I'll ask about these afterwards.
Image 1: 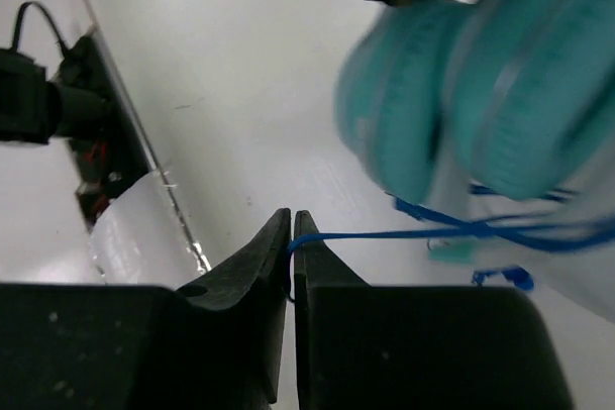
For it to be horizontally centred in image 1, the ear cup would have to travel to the left.
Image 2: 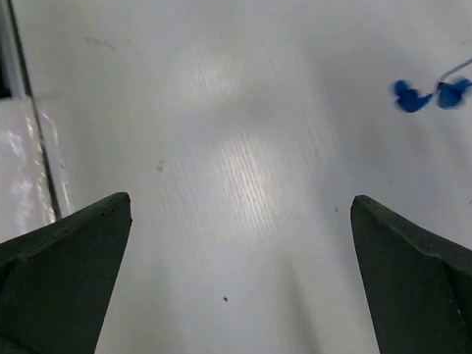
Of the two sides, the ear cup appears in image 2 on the right.
